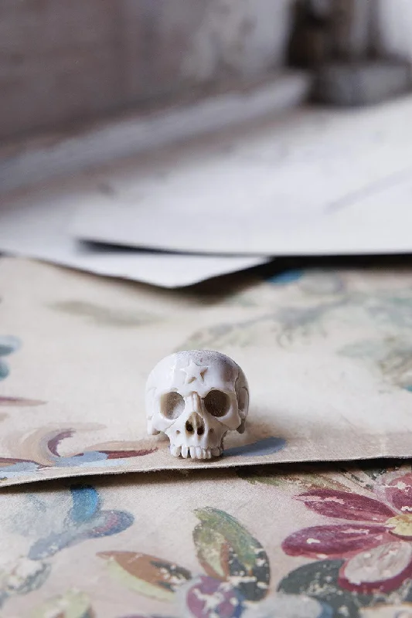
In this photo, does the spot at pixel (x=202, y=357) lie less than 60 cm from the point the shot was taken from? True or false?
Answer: True
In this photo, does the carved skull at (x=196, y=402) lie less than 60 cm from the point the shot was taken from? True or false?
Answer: True
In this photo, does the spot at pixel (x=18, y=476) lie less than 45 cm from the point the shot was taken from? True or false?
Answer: True
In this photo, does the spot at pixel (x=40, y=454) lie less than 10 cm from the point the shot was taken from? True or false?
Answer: False
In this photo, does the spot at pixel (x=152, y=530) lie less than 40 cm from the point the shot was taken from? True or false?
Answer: True
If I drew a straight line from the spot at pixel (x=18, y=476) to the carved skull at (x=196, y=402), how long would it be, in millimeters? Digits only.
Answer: 40
